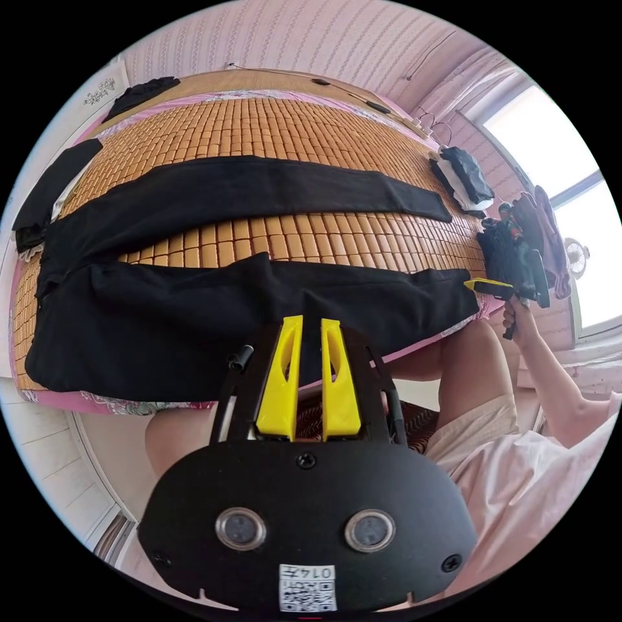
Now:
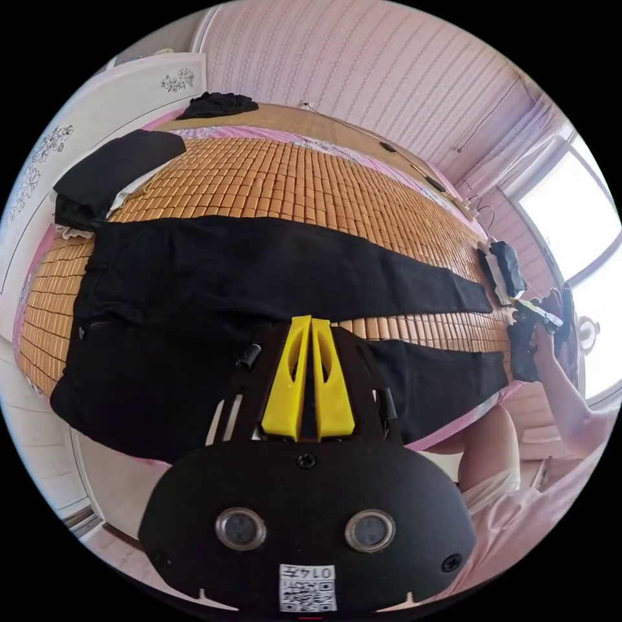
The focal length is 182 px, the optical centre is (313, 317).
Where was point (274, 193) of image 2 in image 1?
[172, 147]
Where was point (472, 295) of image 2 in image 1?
[418, 200]
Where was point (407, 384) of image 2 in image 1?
[303, 277]
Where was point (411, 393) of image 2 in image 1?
[313, 288]
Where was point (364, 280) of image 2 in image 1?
[248, 186]
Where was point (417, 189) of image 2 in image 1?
[350, 111]
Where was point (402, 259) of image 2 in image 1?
[306, 162]
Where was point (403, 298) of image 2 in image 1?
[301, 194]
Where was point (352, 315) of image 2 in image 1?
[230, 219]
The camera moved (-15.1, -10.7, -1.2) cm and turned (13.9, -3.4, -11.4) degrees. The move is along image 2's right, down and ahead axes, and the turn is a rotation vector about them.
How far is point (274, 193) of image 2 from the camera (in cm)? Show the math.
Match in image 1: (172, 147)
Lens distortion: too large to triangulate
Depth ~ 35.8 cm
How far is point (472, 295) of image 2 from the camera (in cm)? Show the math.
Match in image 1: (418, 200)
Lens distortion: too large to triangulate
Depth ~ 47.2 cm
